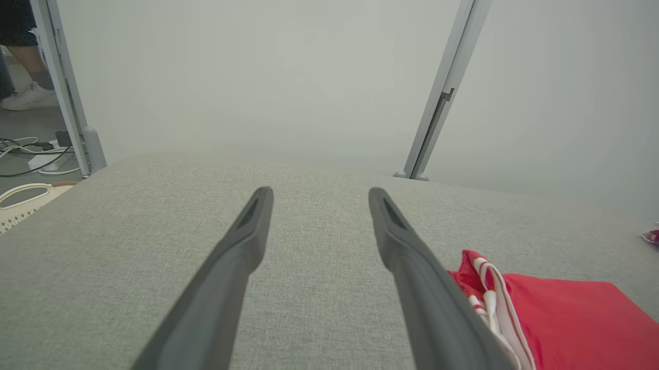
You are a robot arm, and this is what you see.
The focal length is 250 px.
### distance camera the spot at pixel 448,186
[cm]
47

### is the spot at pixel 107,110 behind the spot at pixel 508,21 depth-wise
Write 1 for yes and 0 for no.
1

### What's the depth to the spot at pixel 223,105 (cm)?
71

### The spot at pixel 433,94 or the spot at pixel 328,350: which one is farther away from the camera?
spot at pixel 433,94

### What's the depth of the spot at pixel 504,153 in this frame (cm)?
75

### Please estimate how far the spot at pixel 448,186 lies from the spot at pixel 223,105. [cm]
62

